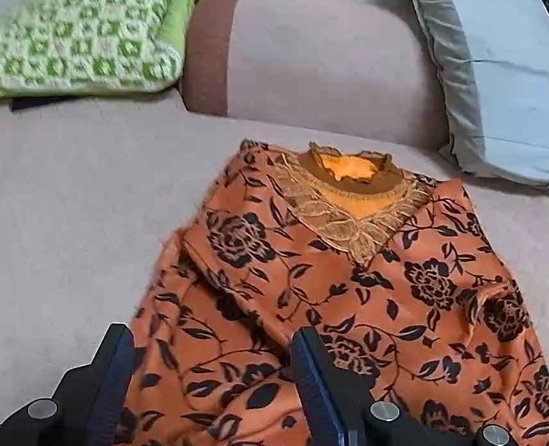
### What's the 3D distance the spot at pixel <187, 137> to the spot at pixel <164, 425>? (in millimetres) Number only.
477

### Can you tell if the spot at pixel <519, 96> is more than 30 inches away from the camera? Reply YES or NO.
NO

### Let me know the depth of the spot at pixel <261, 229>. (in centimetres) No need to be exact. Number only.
45

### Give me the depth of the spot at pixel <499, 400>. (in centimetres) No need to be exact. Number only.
32

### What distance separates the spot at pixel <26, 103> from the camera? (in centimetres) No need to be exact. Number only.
67

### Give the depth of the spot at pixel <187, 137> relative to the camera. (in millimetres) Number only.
636

